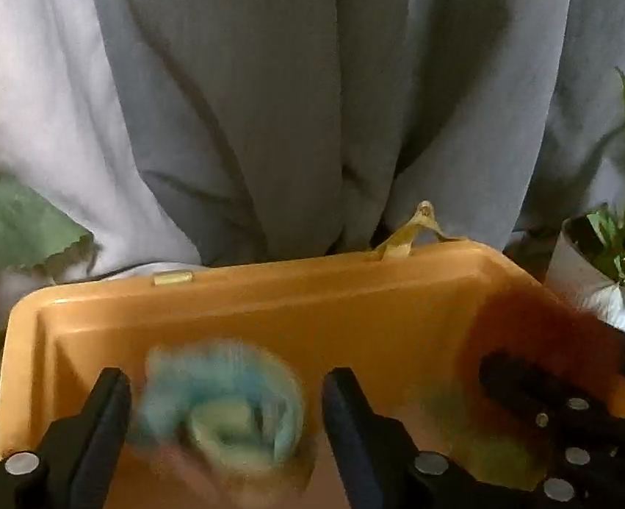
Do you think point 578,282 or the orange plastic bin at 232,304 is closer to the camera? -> the orange plastic bin at 232,304
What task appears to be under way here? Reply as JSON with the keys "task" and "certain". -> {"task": "handling items in or over a container with a gripper", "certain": false}
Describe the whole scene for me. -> An orange plastic bin sits in front of hanging grey fabric, with black gripper fingers reaching in from the bottom of the view. A blurry light blue and pale yellow item is between two of the fingers, and there is a blurred reddish patch on the right. Green leaves show at the left edge, and a plant in a pale pot is at the right edge.
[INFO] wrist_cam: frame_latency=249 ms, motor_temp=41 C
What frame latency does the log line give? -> The log line gives a frame latency of 249 ms.
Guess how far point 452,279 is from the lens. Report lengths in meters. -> 0.28 m
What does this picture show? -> It shows black gripper fingers and a blurred blue and pale yellow item at an orange plastic bin, with grey fabric behind it and some greenery at the sides.
